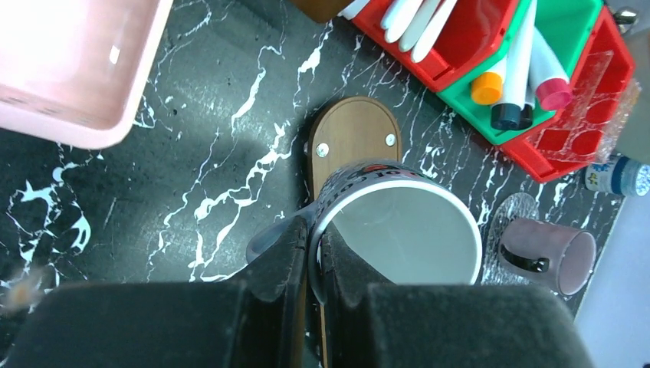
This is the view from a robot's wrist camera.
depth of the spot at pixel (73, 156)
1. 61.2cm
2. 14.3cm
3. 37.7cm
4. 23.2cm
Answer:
4
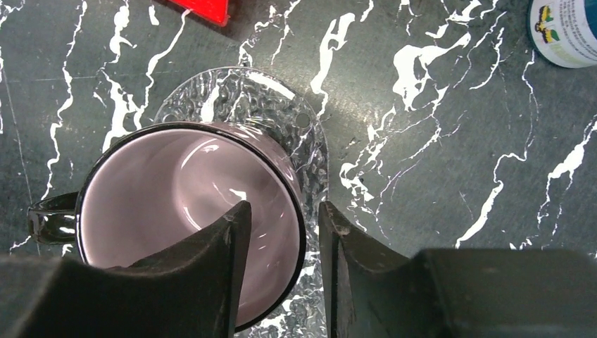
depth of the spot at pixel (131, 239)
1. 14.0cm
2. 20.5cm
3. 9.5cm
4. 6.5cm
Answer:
1
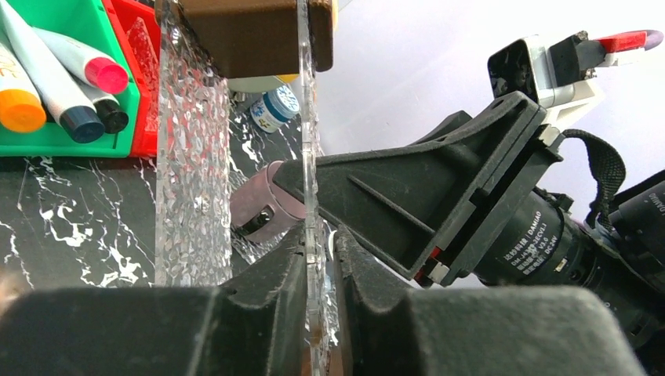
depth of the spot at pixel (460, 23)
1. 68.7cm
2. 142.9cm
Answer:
1
